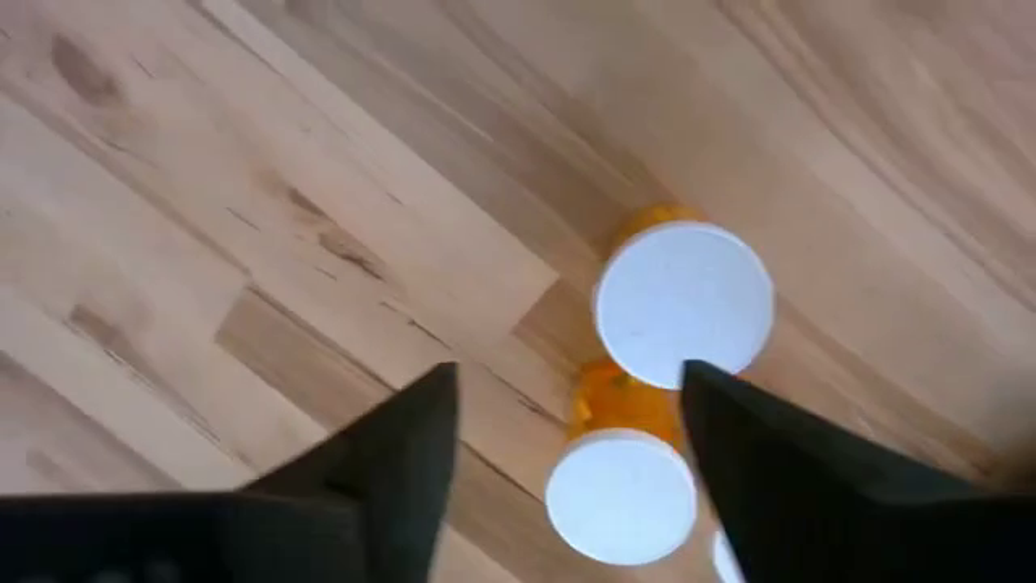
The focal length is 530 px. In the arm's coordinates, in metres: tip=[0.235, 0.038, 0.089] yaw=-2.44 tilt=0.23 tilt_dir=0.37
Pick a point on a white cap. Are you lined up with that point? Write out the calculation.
White cap: pixel (620, 485)
Going straight down, the gripper lands at: (597, 323)
Gap right in the picture ≈ 0.008 m
Gap up in the picture ≈ -0.050 m
Picture right, in the arm's axes = (cos(yaw), sin(yaw)) = (cos(-2.44), sin(-2.44)) = (-0.764, -0.645)
Picture up, in the arm's axes = (-sin(yaw), cos(yaw)) = (0.645, -0.764)
Move = gap right * picture right + gap up * picture up = 0.008 * (-0.764, -0.645) + (-0.050) * (0.645, -0.764) = (-0.038, 0.033) m
Goal = tip + move = (0.235, 0.038) + (-0.038, 0.033) = (0.197, 0.071) m
Length of the move = sqrt((-0.038)^2 + 0.033^2) = 0.050 m
Lined up (within 0.02 m)? 0.050 >= 0.02, so no
